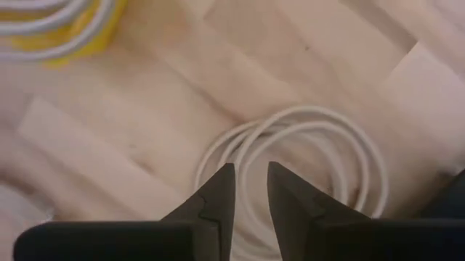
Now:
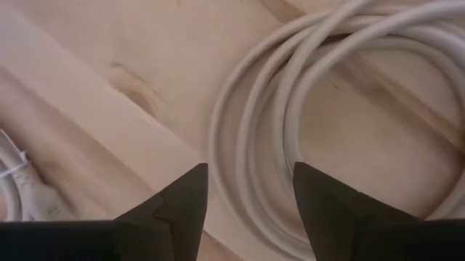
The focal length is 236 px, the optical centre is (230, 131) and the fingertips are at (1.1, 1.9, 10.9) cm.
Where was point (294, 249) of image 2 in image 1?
[259, 256]
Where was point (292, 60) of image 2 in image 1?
[242, 145]
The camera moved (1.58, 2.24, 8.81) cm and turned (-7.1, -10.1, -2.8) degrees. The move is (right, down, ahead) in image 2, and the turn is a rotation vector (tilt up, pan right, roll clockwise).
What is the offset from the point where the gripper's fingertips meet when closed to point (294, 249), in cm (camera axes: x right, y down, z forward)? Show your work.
Same point in image 1: (259, 256)
Lens distortion: small
Without the rotation = (259, 256) rotated by (7.1, 10.1, 2.8) degrees = (294, 226)
Parallax in y = 226 - 249 = -23 px
Pixels from centre = 226 - 131 = 95 px
Depth = (focal length * move down - pixels from centre * move ahead) / parallax = (236 * 2.24 - 95 * 8.81) / (-23) = (528.64 - 836.95) / (-23) = -308.31 / (-23) = 13.4 cm
Right of the camera = (x - centre x) * depth / focal length = (294 - 230) * 13.4 / 236 = 3.6 cm
Down from the camera = (y - centre y) * depth / focal length = (249 - 131) * 13.4 / 236 = 6.7 cm
From the fingertips = (right, down, depth) - fingertips = (3.6, 6.7, 13.4) - (1.1, 1.9, 10.9) = (2.5, 4.8, 2.5) cm
Between the fingers? no
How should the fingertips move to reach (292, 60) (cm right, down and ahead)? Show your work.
Same point in image 1: (242, 145)
Lens distortion: small
Without the rotation = (242, 145) rotated by (7.1, 10.1, 2.8) degrees = (285, 117)
Parallax in y = 117 - 60 = 57 px
Pixels from centre = 117 - 131 = -14 px
Depth = (focal length * move down - pixels from centre * move ahead) / parallax = (236 * 2.24 - (-14) * 8.81) / 57 = (528.64 - (-123.34)) / 57 = 651.98 / 57 = 11.4 cm
Right of the camera = (x - centre x) * depth / focal length = (292 - 230) * 11.4 / 236 = 3.0 cm
Down from the camera = (y - centre y) * depth / focal length = (60 - 131) * 11.4 / 236 = -3.4 cm
From the fingertips = (right, down, depth) - fingertips = (3.0, -3.4, 11.4) - (1.1, 1.9, 10.9) = (1.9, -5.3, 0.5) cm
Between the fingers? no
